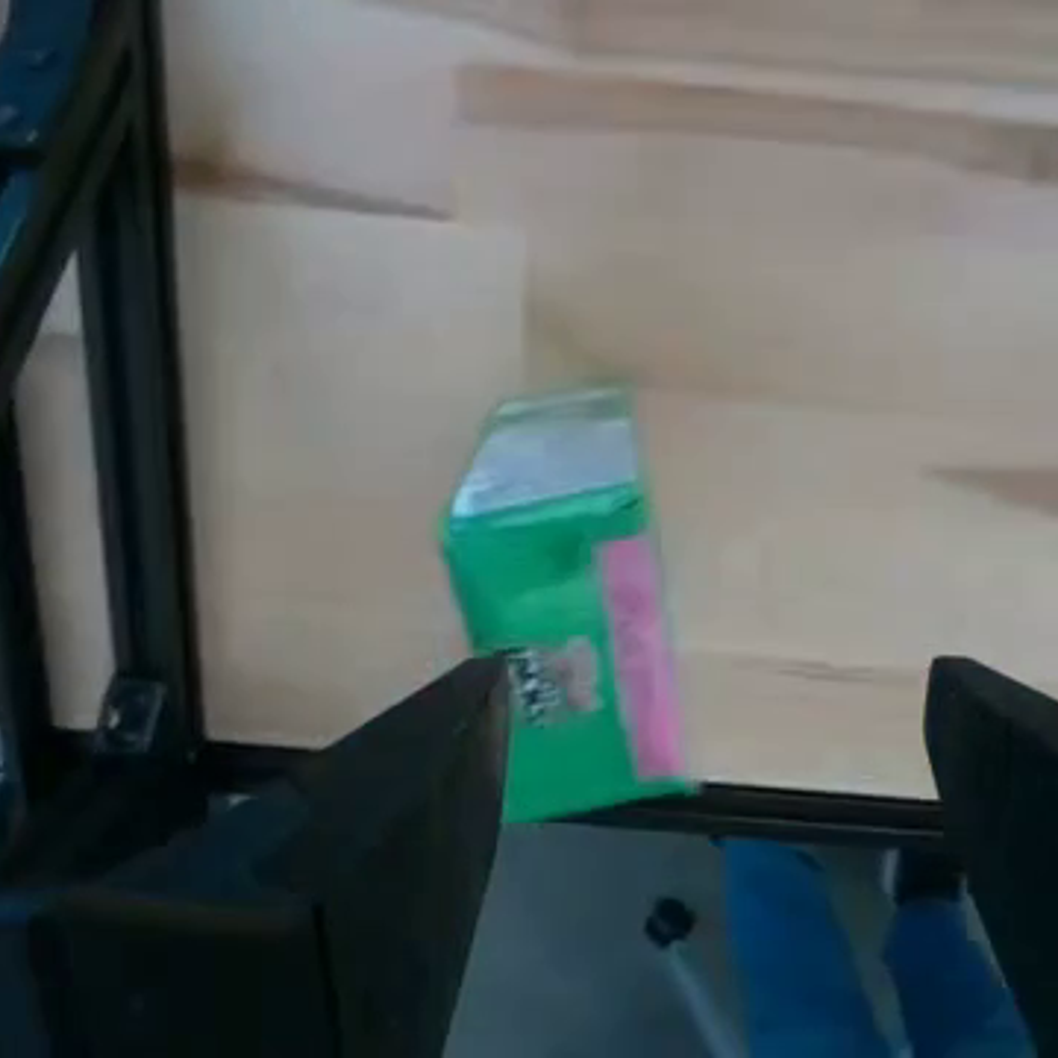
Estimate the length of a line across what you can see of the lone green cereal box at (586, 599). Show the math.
Physical size ≈ 4.0 cm
Opposite edges: (467, 623), (660, 585)
Size in the image = √((660 − 467)² + (623 − 585)²) = 197 px
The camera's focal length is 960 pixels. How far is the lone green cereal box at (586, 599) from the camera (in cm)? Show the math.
Distance = focal length × physical size ÷ size in the image = 960 × 4.0 ÷ 197 = 19.5 cm
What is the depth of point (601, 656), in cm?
19.7
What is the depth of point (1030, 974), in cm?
8.4
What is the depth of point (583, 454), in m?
0.216
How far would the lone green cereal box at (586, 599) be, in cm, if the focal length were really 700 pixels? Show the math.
Distance = focal length × physical size ÷ size in the image = 700 × 4.0 ÷ 197 = 14.2 cm
